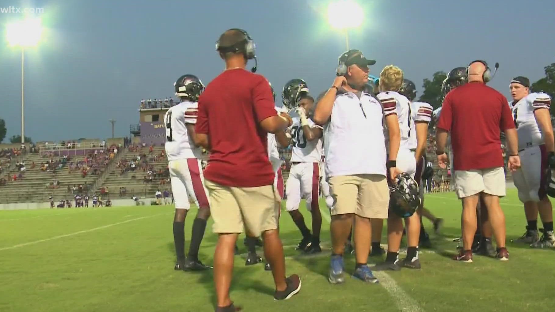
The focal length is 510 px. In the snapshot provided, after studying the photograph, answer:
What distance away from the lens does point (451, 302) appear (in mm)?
3695

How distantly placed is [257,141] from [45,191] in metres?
39.3

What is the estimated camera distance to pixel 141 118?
5745cm

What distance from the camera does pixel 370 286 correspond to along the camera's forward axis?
14.1 feet

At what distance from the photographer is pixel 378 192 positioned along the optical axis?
4.61m

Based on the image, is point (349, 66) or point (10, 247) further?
point (10, 247)

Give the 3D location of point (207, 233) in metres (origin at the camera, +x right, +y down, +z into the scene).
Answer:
(-1.34, 1.48, 9.90)

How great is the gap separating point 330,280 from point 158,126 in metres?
52.2

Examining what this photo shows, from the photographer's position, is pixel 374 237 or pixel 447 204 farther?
pixel 447 204

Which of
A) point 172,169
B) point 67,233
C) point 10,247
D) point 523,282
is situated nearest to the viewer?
point 523,282

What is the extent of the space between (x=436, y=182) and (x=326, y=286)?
1228 inches

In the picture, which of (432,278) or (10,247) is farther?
(10,247)

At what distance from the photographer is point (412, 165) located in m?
5.44

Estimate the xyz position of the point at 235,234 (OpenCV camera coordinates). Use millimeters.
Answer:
(-309, 571, 3765)

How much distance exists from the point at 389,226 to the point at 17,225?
40.3ft

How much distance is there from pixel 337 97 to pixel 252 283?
188 centimetres

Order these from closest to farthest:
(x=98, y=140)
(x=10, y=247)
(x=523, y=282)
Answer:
(x=523, y=282) < (x=10, y=247) < (x=98, y=140)

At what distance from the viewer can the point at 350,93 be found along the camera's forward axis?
4.69m

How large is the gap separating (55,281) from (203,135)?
2577mm

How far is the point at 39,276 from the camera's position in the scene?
557 cm

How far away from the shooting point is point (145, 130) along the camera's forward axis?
55496 mm

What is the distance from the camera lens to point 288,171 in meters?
37.1

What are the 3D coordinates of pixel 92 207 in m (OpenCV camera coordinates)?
(-11.01, 3.07, 30.79)
